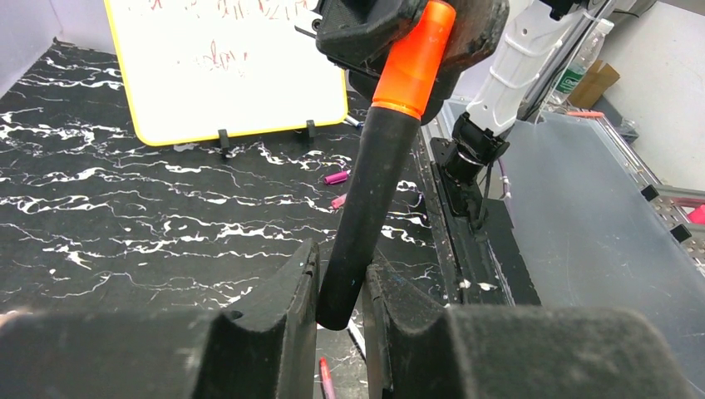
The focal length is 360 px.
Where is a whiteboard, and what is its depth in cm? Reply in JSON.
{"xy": [224, 71], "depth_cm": 56.8}
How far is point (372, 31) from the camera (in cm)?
10.0
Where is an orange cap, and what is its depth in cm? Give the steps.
Position in the image: (410, 71)
Edges: (391, 48), (439, 64)
Size in pixels = sqrt((439 - 391)**2 + (64 - 48)**2) = 51 px
Actual size ~ 1.4 cm
Distance = focal length * actual size / size in pixels = 360 * 1.4 / 51 = 9.9 cm
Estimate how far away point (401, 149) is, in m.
0.107
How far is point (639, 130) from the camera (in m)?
2.283
